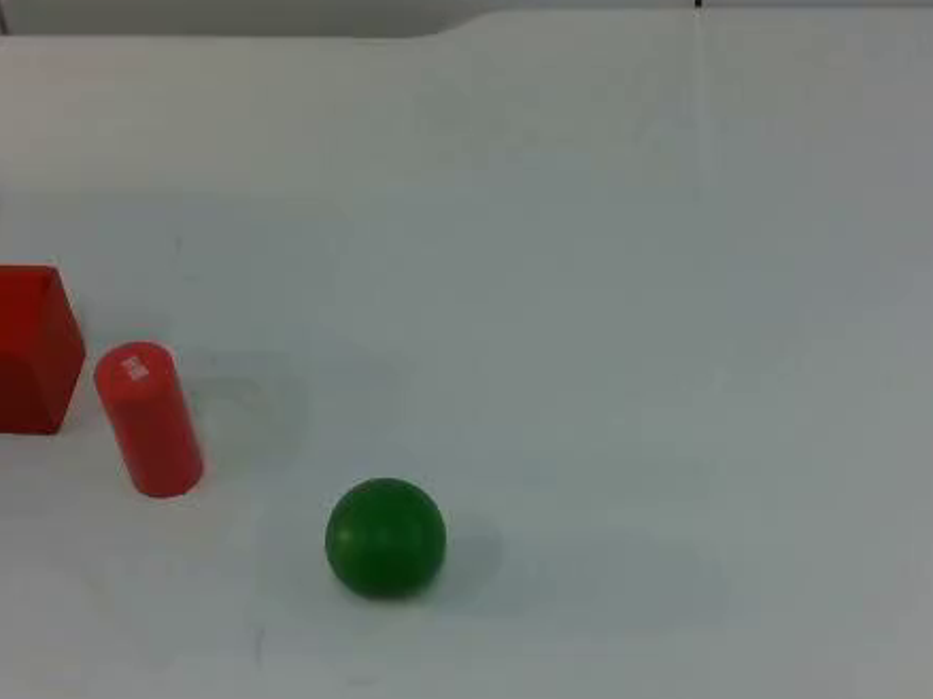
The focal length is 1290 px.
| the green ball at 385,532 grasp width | 4.2 cm |
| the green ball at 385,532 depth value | 44.9 cm |
